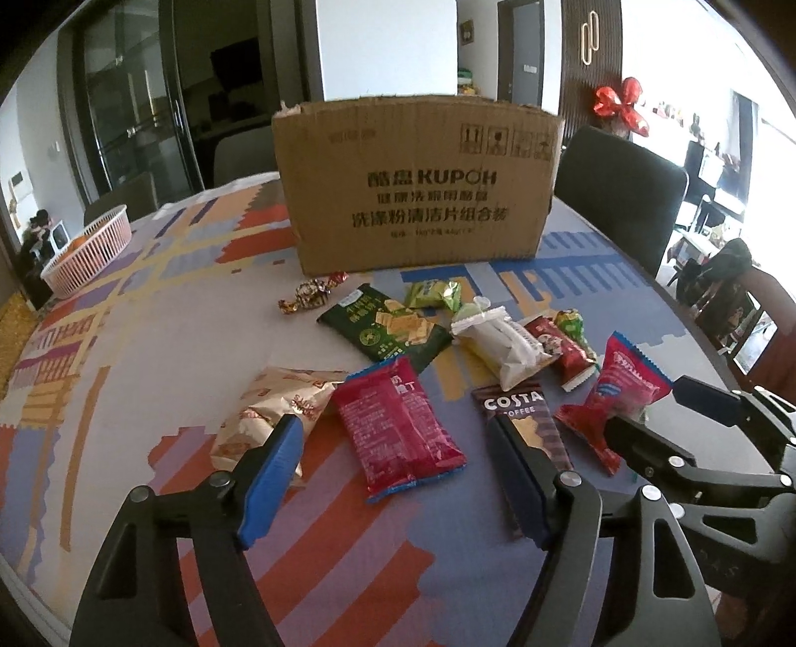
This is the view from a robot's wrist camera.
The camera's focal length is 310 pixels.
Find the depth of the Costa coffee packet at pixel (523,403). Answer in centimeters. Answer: 16.8 cm
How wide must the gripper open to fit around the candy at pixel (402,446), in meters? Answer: 0.046 m
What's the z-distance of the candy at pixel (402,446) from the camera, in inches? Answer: 5.8 in
